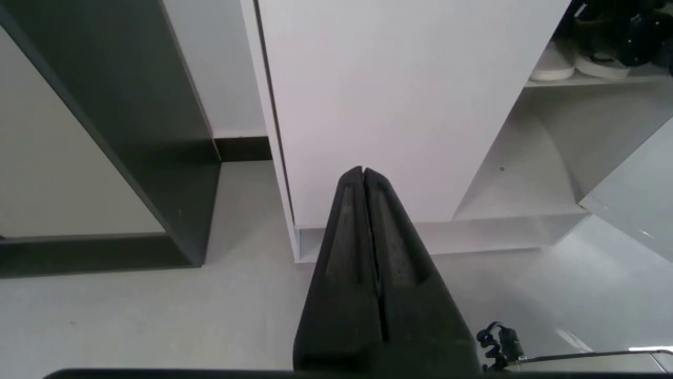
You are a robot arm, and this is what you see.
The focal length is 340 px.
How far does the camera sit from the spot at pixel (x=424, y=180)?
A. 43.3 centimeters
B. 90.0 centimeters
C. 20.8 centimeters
A. 43.3 centimeters

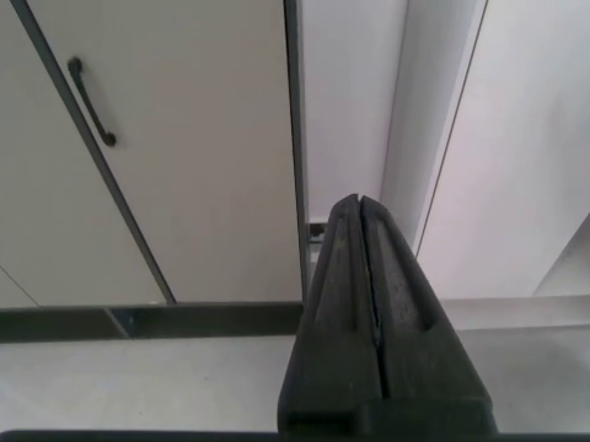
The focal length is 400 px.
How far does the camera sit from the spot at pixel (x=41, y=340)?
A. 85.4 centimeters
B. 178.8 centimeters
A. 85.4 centimeters

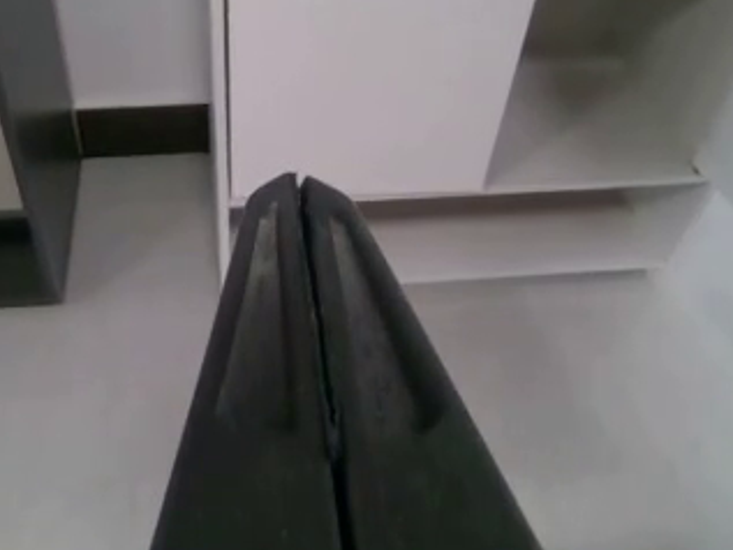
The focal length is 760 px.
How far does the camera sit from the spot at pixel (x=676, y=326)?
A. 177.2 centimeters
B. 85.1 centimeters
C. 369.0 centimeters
B. 85.1 centimeters

